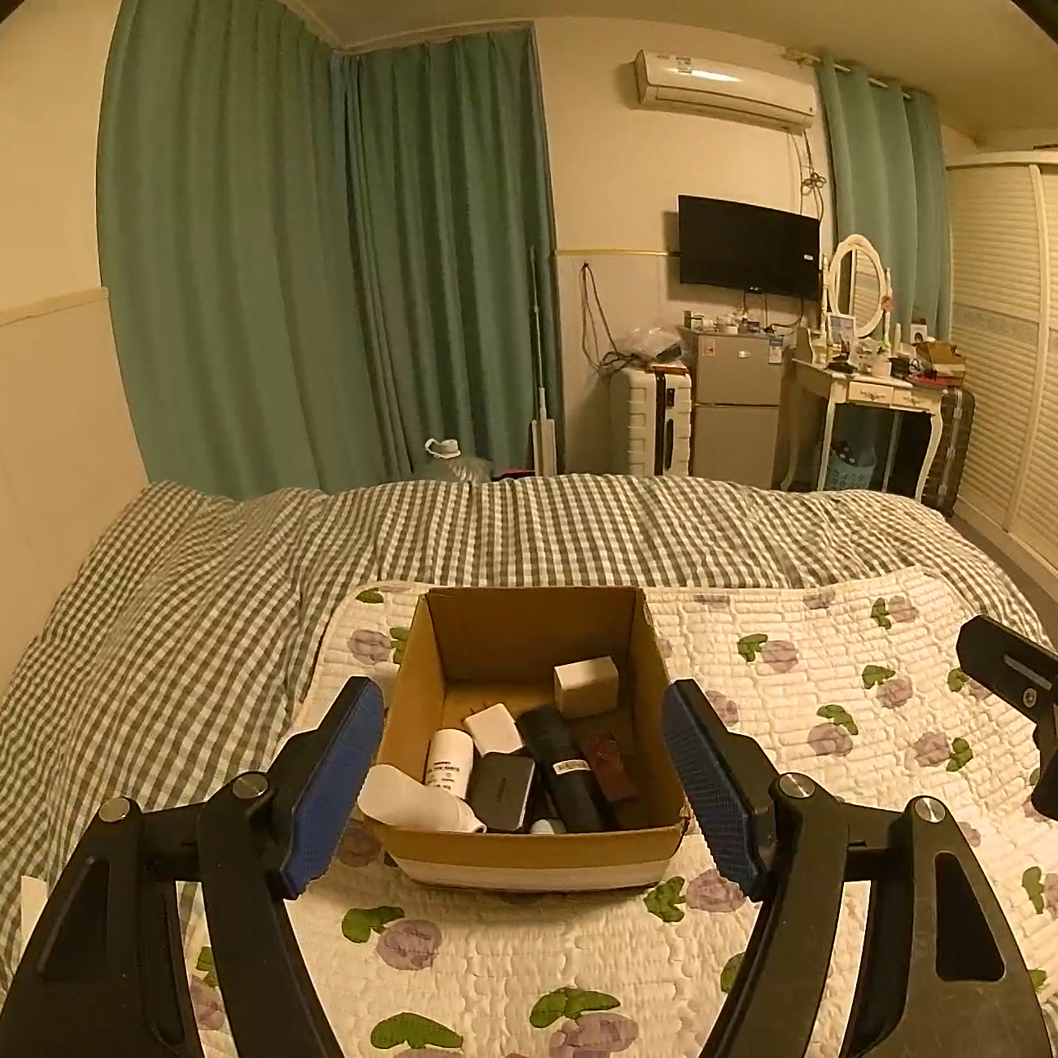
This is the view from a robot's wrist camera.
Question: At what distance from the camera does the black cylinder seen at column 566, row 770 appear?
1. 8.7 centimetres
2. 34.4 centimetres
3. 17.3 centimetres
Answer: 2

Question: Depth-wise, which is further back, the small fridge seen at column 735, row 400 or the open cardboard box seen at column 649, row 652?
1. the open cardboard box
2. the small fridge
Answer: 2

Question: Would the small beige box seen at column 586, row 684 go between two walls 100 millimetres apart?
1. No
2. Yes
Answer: 2

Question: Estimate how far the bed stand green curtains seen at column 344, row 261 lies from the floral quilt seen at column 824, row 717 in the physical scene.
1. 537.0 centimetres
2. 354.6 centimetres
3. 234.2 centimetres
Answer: 3

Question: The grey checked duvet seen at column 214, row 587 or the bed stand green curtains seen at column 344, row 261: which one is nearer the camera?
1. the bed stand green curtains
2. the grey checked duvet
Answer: 2

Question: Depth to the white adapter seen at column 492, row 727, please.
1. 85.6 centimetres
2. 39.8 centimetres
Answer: 2

